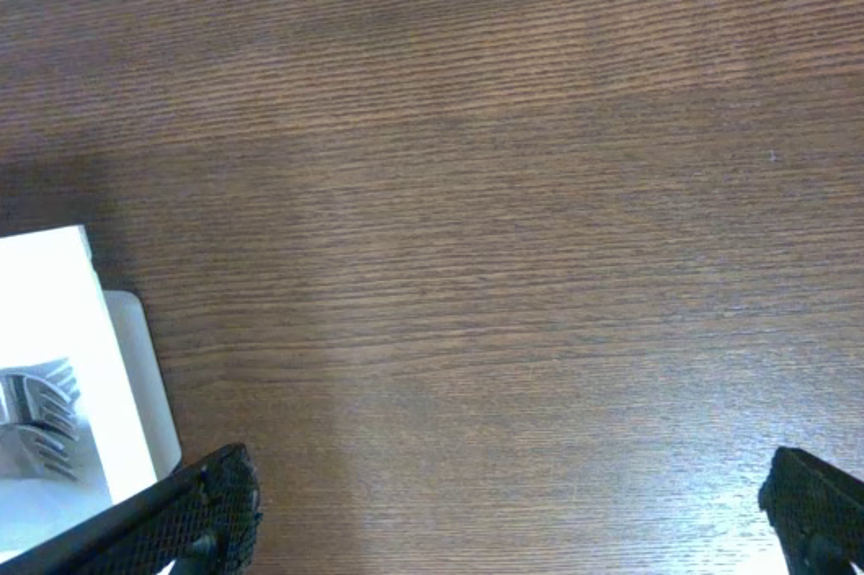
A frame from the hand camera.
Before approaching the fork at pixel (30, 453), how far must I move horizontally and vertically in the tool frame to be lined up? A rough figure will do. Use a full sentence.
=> The gripper should go 0.21 m to the left and 0.10 m down.
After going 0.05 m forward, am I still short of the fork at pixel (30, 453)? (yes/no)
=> Yes.
